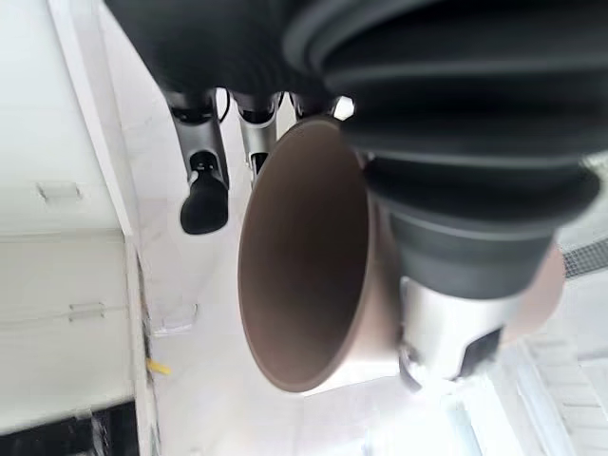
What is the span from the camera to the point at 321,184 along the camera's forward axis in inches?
5.79

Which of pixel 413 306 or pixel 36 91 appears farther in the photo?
pixel 36 91

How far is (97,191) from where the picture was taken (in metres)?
1.141

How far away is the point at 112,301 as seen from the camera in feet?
4.131

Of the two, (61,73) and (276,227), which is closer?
(276,227)

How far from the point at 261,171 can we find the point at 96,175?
1.204 m

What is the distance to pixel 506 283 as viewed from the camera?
0.063 metres

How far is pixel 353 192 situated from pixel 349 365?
0.271ft

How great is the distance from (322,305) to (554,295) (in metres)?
0.109

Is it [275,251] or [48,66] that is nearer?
[275,251]

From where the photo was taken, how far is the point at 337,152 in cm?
12.2

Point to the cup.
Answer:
(304, 256)

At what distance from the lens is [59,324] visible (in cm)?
116.2

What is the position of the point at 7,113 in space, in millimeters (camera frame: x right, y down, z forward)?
(-815, -355, 791)

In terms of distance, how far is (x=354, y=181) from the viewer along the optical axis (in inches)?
5.38

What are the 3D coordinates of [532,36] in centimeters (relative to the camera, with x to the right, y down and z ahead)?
(3.0, -2.8, 4.0)

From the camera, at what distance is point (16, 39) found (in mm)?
651

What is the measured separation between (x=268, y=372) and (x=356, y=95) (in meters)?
0.108
